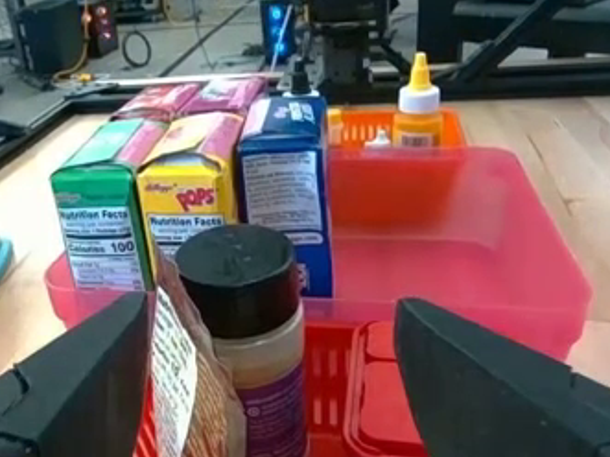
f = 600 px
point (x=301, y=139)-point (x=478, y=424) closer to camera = point (x=478, y=424)
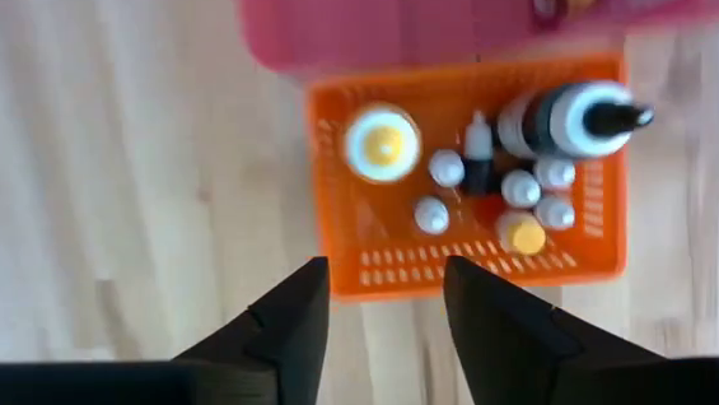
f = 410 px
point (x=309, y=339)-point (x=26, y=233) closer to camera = point (x=309, y=339)
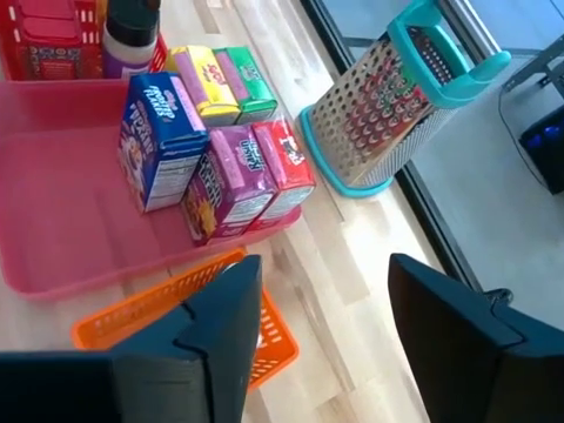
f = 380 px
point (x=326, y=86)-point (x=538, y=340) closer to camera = point (x=538, y=340)
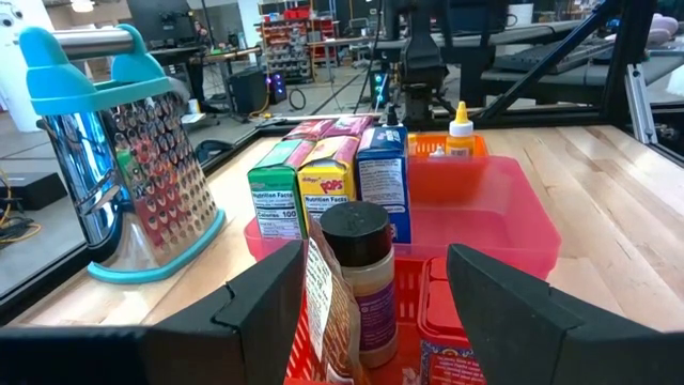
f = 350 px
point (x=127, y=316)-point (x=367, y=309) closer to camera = point (x=367, y=309)
